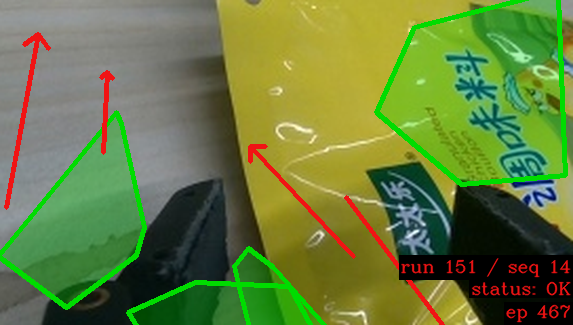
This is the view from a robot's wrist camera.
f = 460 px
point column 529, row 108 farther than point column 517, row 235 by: 84 mm.
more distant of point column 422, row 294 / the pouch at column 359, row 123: The pouch at column 359, row 123.
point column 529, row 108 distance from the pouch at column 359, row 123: 75 mm.
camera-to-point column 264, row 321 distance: 113 mm.
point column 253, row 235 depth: 112 mm.
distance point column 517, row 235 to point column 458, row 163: 53 mm.
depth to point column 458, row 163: 125 mm.
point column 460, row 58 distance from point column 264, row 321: 111 mm.
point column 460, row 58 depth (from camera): 159 mm.
